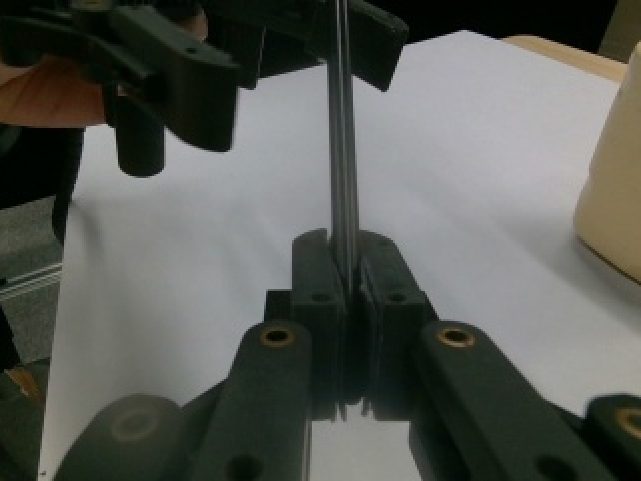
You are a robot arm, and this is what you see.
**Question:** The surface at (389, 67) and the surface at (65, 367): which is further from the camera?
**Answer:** The surface at (65, 367)

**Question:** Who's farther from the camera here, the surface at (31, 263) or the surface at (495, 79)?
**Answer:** The surface at (31, 263)

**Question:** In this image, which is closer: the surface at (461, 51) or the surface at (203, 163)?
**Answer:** The surface at (203, 163)

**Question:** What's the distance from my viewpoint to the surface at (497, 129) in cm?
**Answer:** 37.1 cm

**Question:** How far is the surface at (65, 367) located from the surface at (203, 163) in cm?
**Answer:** 20.5 cm

